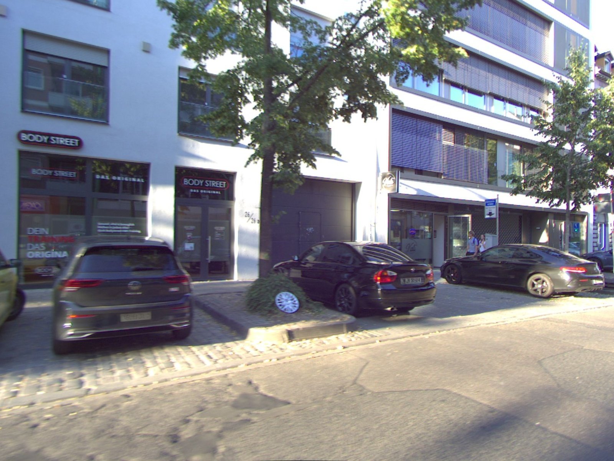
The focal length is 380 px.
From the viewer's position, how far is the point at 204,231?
11865 millimetres

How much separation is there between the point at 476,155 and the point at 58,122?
17.3 m

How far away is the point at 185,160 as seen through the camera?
1139cm

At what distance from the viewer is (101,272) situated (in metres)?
4.55

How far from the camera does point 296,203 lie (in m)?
14.0

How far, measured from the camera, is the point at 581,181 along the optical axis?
13545mm

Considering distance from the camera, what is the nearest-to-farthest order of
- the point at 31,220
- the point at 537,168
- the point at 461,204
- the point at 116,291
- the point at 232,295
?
the point at 116,291 → the point at 232,295 → the point at 31,220 → the point at 537,168 → the point at 461,204

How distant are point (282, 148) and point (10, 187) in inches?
284

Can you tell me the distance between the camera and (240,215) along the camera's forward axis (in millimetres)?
12323

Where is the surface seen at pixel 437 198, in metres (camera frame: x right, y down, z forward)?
(5.85, -1.40, 17.07)

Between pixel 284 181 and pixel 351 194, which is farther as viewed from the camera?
pixel 351 194

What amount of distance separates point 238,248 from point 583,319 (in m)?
9.12

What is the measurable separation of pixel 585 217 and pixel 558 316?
2143cm

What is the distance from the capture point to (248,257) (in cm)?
1246

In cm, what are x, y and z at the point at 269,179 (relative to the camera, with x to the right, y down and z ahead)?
(-74, -95, 742)

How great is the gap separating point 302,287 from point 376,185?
29.9 feet

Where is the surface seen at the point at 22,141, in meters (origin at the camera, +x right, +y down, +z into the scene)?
(-7.08, -2.13, 9.35)

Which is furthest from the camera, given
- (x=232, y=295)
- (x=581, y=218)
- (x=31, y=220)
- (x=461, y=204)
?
(x=581, y=218)

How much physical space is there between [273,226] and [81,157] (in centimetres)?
622

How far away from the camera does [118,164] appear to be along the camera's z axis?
1056cm

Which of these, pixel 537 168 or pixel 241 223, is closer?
pixel 241 223

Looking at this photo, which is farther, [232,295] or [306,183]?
[306,183]

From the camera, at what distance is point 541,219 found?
73.6ft
